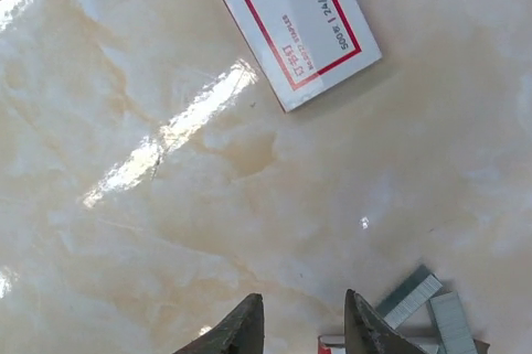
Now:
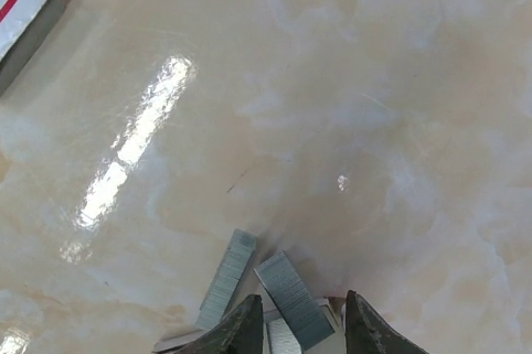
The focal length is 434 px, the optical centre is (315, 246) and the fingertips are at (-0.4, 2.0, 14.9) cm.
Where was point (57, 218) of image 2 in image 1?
[288, 211]
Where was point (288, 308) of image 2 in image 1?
[449, 339]
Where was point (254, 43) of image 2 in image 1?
[496, 128]
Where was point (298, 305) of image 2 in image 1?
[457, 339]
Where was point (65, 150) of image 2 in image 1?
[319, 161]
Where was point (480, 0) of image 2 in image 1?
out of view
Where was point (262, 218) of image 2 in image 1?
[446, 260]
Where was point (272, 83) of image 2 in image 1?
[496, 160]
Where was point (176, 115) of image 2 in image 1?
[415, 161]
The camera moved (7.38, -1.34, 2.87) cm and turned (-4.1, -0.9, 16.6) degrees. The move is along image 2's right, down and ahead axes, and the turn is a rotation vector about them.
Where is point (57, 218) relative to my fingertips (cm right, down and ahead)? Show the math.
In image 1: (288, 211)
Lens distortion: small
Without the rotation = (288, 211) rotated by (4.1, 0.9, -16.6) degrees = (281, 188)
Parallax in x = 281 - 57 = 224 px
Pixels from centre = 281 - 315 = -34 px
Depth = (focal length × move right - pixels from centre × move ahead) / parallax = (434 × 7.38 - (-34) × 2.87) / 224 = (3202.92 - (-97.58)) / 224 = 3300.5 / 224 = 14.7 cm
Right of the camera = (x - centre x) × depth / focal length = (57 - 315) × 14.7 / 434 = -8.7 cm
Down from the camera = (y - centre y) × depth / focal length = (218 - 246) × 14.7 / 434 = -0.9 cm
From the fingertips = (right, down, depth) - fingertips = (-8.7, -0.9, 14.7) - (-0.4, 2.0, 14.9) = (-8.3, -2.9, -0.2) cm
Between the fingers? no
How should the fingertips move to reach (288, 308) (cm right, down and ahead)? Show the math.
In image 1: (449, 339)
Lens distortion: small
Without the rotation = (449, 339) rotated by (4.1, 0.9, -16.6) degrees = (472, 265)
Parallax in x = 472 - 288 = 184 px
Pixels from centre = 472 - 315 = 157 px
Depth = (focal length × move right - pixels from centre × move ahead) / parallax = (434 × 7.38 - 157 × 2.87) / 184 = (3202.92 - 450.59) / 184 = 2752.33 / 184 = 15.0 cm
Right of the camera = (x - centre x) × depth / focal length = (288 - 315) × 15.0 / 434 = -0.9 cm
Down from the camera = (y - centre y) × depth / focal length = (308 - 246) × 15.0 / 434 = 2.1 cm
From the fingertips = (right, down, depth) - fingertips = (-0.9, 2.1, 15.0) - (-0.4, 2.0, 14.9) = (-0.5, 0.1, 0.1) cm
Between the fingers? yes
